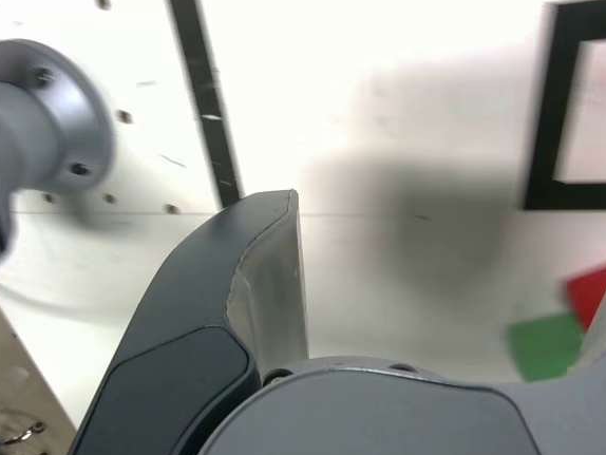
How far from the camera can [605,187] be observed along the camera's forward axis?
0.224m

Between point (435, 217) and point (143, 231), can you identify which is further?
point (143, 231)

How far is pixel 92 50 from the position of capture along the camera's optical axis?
0.250 meters

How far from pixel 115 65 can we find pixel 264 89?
0.097m

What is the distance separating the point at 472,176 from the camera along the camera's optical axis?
0.778 ft

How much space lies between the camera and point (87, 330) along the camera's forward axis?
40.1 centimetres

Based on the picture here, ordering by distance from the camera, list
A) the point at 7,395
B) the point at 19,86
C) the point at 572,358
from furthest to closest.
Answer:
the point at 7,395, the point at 572,358, the point at 19,86

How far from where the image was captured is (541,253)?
9.90 inches

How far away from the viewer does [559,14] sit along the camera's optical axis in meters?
0.190

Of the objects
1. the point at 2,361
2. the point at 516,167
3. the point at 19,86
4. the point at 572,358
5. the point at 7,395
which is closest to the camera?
the point at 516,167

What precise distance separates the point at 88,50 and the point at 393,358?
303mm

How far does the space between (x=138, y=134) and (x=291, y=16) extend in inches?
5.04

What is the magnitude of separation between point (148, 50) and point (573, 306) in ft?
1.010

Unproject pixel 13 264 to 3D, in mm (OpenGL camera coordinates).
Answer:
(-271, -35, -375)

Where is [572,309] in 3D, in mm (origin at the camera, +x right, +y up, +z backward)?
(173, -53, -266)

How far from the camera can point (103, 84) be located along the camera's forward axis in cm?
26.0

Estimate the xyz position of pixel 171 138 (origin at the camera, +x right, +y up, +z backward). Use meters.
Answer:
(-0.086, 0.058, -0.269)

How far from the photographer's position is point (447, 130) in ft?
0.746

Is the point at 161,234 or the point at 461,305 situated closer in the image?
the point at 461,305

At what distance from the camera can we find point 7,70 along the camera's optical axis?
24.9cm

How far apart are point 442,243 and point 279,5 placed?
0.168 m

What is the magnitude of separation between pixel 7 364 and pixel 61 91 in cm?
232.6

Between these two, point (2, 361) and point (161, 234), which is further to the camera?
point (2, 361)
